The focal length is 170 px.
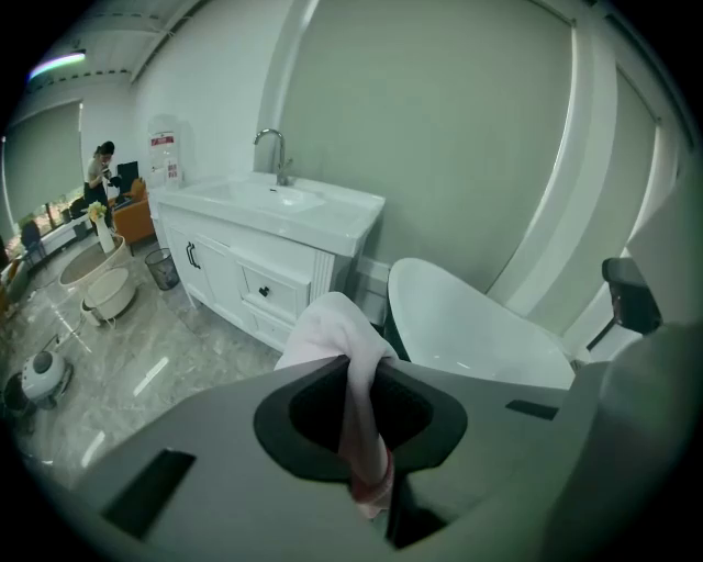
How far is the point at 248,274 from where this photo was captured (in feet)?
1.578

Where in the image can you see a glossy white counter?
[335, 214]

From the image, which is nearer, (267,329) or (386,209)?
(267,329)

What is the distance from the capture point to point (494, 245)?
30.64 inches

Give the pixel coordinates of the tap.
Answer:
(281, 158)

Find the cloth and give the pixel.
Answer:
(331, 335)

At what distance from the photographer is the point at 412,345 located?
29.4cm

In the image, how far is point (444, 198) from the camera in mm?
748

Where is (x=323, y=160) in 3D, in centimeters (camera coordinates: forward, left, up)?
(80.7, 16.2, 66.6)

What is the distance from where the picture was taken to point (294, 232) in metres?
0.339

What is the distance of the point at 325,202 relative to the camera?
25.44 inches

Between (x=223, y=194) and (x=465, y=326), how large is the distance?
1473 mm

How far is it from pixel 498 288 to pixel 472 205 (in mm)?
552

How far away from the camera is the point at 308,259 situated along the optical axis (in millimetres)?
375

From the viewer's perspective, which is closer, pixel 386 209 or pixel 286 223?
pixel 286 223

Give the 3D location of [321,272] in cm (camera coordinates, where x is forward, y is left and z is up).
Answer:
(38.3, 7.3, 1.5)

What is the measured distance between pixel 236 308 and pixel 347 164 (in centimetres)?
91.3

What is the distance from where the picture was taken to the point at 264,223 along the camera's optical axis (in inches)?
13.77

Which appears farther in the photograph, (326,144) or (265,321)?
(326,144)

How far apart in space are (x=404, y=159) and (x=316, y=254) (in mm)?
732
